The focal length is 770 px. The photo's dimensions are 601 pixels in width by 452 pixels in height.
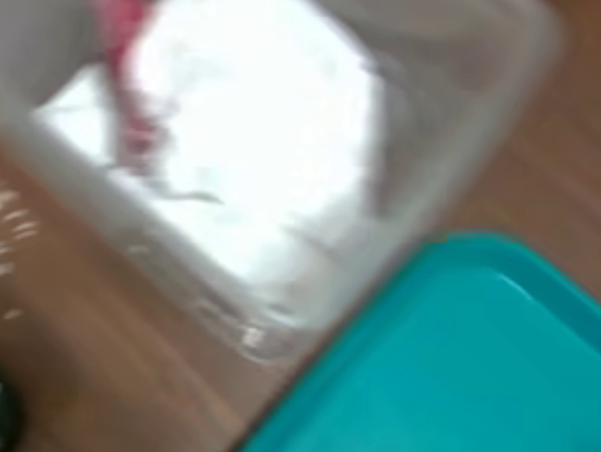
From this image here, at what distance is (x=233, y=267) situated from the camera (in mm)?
390

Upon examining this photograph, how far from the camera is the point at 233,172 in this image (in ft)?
1.249

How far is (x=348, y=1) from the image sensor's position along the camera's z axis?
1.454 ft

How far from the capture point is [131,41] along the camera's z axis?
396mm

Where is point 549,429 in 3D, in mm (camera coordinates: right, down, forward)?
(122, 102, 421)

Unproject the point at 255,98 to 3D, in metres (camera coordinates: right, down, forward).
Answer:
(-0.023, -0.063, 0.384)

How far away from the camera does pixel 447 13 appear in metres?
0.386

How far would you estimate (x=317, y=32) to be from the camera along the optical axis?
16.16 inches

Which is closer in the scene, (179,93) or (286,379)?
(179,93)

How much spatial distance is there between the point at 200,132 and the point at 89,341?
121 millimetres

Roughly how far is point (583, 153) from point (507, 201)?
54 mm

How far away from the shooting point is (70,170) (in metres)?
0.402

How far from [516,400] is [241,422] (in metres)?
0.141

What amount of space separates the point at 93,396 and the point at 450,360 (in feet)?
0.602

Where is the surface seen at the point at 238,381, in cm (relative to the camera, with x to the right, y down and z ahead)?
(-3.3, 7.9, 39.7)

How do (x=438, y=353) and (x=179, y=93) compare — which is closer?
(x=179, y=93)

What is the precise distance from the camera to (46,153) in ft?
1.320

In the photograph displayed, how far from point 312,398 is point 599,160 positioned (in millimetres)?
211

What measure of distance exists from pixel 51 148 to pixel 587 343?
0.300 metres

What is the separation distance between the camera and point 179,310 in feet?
1.308
